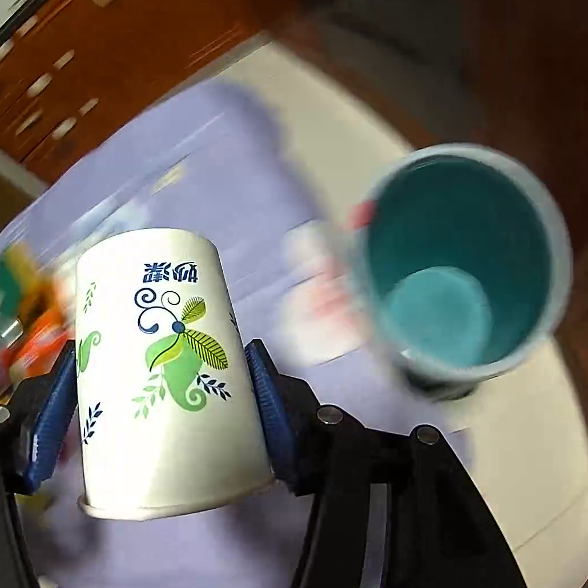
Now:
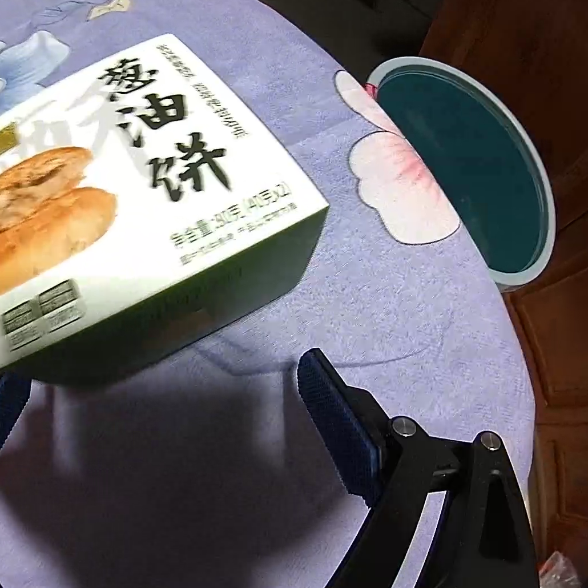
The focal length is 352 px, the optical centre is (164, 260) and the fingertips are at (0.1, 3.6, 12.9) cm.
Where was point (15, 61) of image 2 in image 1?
[120, 221]
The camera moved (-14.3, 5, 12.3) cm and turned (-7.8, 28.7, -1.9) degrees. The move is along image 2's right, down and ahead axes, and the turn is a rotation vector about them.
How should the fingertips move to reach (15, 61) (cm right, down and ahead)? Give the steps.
In image 1: (120, 221)
Lens distortion: too large to triangulate
Depth ≈ 22.4 cm
Right of the camera ≈ -11.6 cm
Down from the camera ≈ -15.4 cm
From the fingertips = (right, down, depth) - fingertips = (-11.6, -15.4, 22.4) - (0.1, 3.6, 12.9) = (-11.7, -19.0, 9.5) cm
Between the fingers? no
